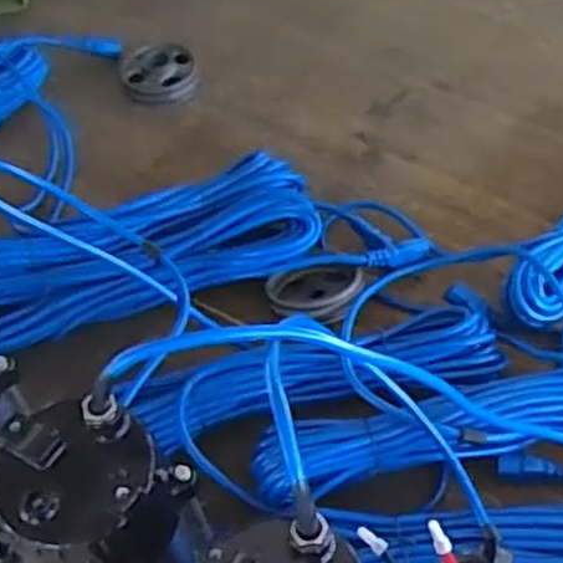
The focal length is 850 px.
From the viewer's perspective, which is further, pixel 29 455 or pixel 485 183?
pixel 485 183

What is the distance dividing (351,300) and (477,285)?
0.12m

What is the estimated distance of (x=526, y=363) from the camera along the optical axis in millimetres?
751

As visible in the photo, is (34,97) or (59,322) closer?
(59,322)

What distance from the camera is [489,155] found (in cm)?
92.5

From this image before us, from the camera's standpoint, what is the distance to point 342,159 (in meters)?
0.93

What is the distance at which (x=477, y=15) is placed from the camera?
1.05 metres

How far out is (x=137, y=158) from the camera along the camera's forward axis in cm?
95.2

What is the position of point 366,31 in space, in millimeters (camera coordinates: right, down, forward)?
(105, -309, 1061)

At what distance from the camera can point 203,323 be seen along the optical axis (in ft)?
2.47

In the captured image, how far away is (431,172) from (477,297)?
0.626 ft

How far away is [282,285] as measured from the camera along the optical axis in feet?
2.63

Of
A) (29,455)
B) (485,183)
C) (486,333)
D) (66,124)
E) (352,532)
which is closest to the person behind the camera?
(29,455)

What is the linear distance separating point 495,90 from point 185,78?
0.36 meters

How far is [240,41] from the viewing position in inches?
42.84

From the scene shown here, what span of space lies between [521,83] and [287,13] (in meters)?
0.32

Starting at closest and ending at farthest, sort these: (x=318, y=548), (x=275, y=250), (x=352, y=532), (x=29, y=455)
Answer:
1. (x=318, y=548)
2. (x=29, y=455)
3. (x=352, y=532)
4. (x=275, y=250)

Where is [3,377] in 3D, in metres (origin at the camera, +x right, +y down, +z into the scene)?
(-0.178, 0.062, 0.559)

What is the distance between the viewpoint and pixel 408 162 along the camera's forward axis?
3.022 ft

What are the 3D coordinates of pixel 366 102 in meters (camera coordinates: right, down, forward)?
(0.098, -0.207, 0.988)

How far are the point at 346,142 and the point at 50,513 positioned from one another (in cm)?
60.6

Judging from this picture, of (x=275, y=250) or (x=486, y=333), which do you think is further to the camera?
(x=275, y=250)

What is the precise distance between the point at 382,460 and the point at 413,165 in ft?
1.24
